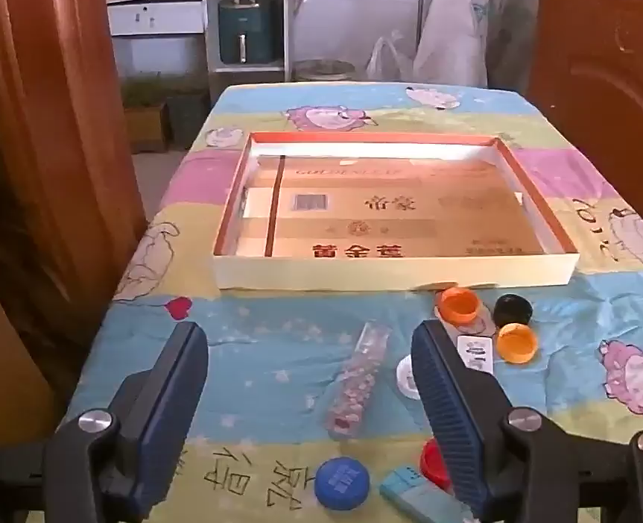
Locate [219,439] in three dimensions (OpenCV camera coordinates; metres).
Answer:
(-0.060, 0.108, 0.256)

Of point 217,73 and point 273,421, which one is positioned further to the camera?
point 217,73

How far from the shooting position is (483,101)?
0.716 meters

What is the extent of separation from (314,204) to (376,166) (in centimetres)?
10.5

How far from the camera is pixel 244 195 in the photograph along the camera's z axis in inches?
17.78

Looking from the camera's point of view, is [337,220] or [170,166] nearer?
[337,220]

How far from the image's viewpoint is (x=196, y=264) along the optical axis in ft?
1.234

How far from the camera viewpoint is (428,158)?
1.720 ft

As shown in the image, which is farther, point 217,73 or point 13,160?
point 217,73

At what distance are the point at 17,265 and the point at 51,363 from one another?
0.073 meters

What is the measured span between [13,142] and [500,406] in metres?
0.290

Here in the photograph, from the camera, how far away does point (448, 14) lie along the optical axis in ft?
4.716

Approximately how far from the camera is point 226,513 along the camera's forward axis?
0.219 metres

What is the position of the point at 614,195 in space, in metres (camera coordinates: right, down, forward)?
(0.363, -0.071, 0.479)

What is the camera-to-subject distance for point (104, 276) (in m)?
0.348

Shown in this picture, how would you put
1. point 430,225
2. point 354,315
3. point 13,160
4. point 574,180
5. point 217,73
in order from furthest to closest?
point 217,73 → point 574,180 → point 430,225 → point 354,315 → point 13,160

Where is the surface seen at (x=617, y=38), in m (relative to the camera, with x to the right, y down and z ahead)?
(0.615, -0.436, 0.713)

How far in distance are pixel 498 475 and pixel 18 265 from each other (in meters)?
0.294

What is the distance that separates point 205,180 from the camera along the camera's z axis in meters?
0.485

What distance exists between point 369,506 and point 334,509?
0.062 feet

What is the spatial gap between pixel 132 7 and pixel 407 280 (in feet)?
5.695

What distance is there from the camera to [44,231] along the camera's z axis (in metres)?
0.276

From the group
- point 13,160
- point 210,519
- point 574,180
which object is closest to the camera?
point 210,519
